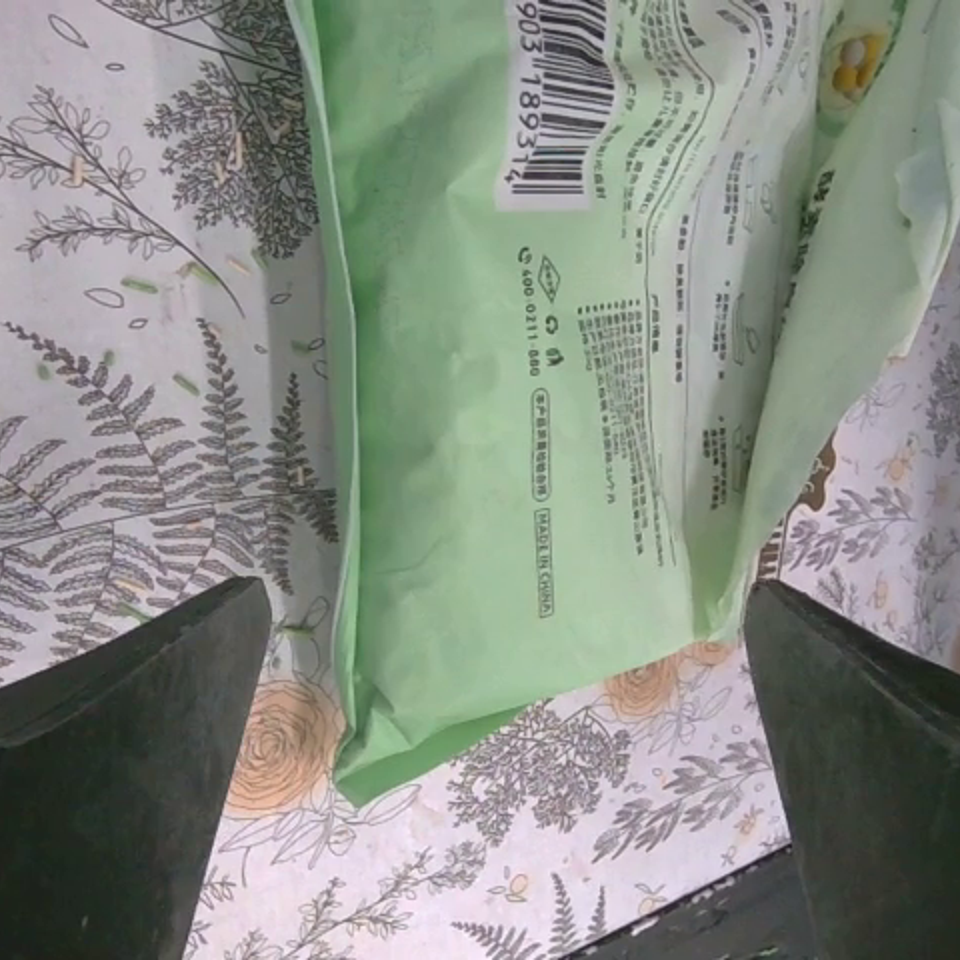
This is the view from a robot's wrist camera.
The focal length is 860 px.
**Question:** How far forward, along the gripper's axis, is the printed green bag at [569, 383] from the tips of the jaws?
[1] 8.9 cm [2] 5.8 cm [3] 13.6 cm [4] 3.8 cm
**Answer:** [1] 8.9 cm

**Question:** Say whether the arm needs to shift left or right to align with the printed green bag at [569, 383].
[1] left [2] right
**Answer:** [2] right

